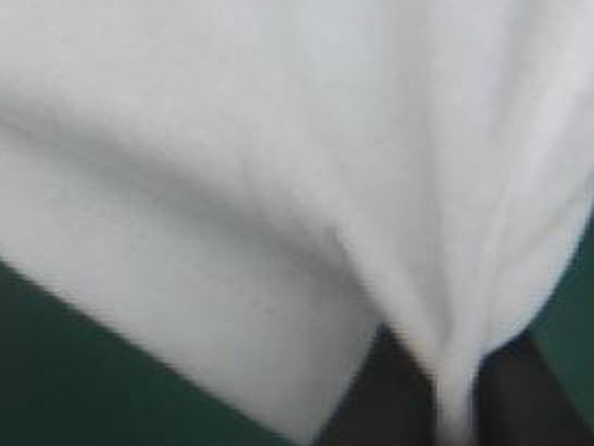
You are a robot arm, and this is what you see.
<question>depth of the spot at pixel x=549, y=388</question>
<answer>10.1 cm</answer>
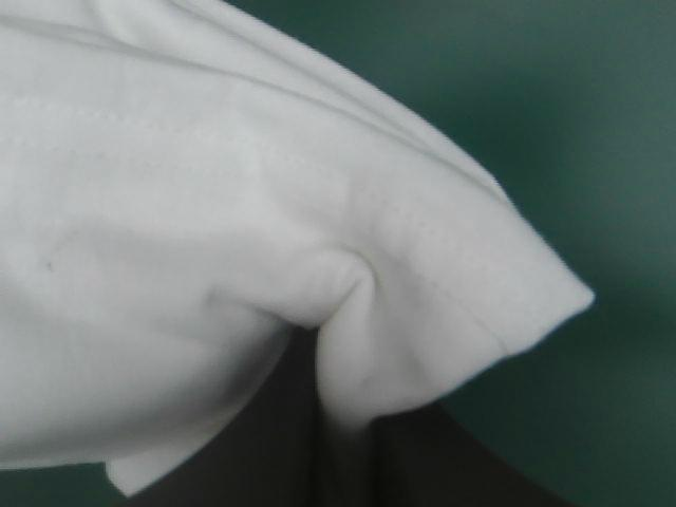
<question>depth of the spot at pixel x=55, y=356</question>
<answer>10.4 cm</answer>
